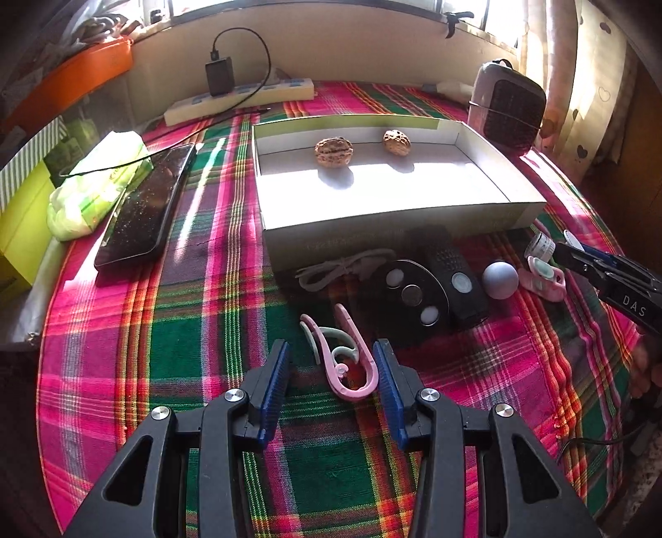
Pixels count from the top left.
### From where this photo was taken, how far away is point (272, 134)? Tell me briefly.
8.2 inches.

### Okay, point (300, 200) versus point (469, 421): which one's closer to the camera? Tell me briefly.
Point (469, 421) sits closer.

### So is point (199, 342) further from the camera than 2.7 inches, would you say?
yes

